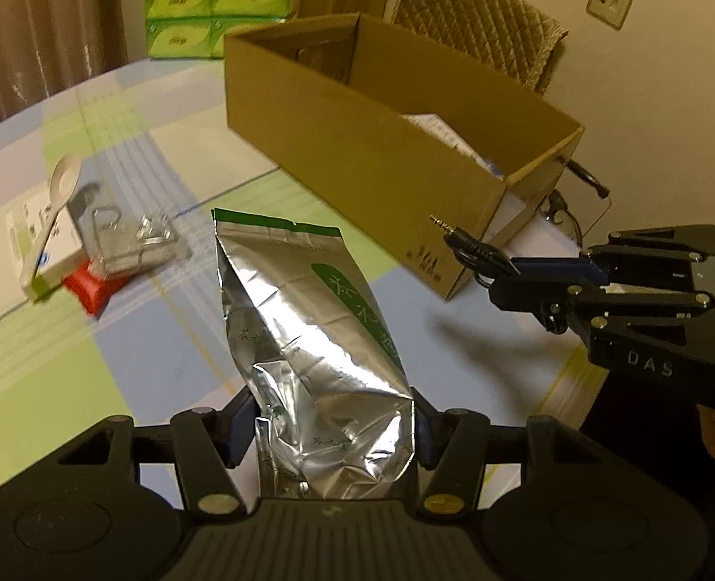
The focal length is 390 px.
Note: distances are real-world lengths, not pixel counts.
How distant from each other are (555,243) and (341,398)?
37.1 centimetres

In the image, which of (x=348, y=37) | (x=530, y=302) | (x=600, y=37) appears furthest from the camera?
(x=600, y=37)

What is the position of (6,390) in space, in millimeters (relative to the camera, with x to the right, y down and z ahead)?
(-274, 77, 200)

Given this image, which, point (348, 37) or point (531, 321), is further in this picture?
point (348, 37)

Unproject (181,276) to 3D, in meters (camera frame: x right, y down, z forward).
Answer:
(-0.144, -0.012, 0.295)

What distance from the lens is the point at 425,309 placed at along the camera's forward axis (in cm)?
31.5

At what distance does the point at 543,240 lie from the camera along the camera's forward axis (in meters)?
0.396

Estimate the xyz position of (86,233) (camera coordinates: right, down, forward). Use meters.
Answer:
(-0.258, -0.057, 0.301)

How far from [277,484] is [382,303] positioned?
203 millimetres

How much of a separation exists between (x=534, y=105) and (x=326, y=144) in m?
0.233

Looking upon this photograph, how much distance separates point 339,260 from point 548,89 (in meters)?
0.829

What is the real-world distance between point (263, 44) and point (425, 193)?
275 millimetres

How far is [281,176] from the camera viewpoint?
15.19 inches

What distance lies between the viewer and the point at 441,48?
38.6cm

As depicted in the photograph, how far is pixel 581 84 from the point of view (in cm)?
64.6

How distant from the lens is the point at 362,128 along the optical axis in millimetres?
275

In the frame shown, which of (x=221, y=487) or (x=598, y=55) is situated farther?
(x=598, y=55)

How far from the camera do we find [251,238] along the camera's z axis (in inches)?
5.67

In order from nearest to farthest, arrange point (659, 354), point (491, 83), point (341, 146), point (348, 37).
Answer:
point (659, 354) → point (341, 146) → point (491, 83) → point (348, 37)

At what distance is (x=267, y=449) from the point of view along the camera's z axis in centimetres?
12.6

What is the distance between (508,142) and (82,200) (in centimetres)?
47.7

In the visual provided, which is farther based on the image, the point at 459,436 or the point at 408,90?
the point at 408,90

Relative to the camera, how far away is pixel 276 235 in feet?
0.502
